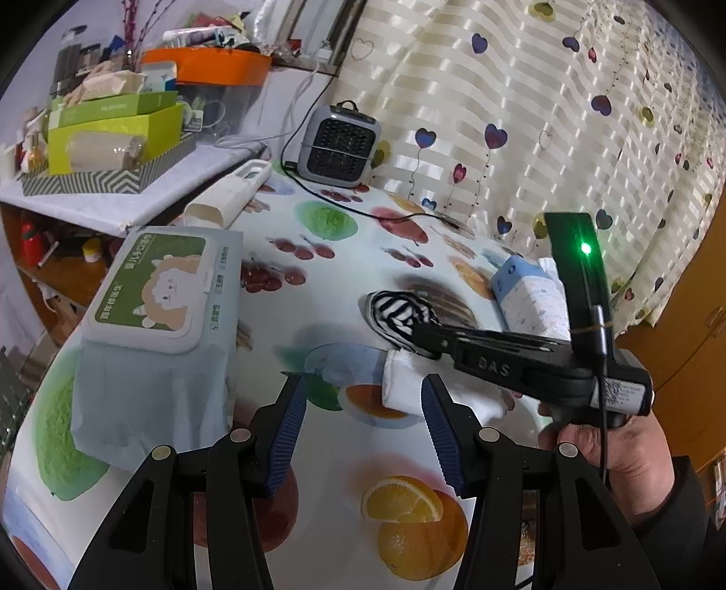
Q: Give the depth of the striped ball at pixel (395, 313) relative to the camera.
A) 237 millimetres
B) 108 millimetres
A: A)
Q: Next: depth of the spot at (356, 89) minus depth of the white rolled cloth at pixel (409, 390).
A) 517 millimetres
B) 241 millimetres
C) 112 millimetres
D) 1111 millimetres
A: B)
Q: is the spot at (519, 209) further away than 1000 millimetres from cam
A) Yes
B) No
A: B)
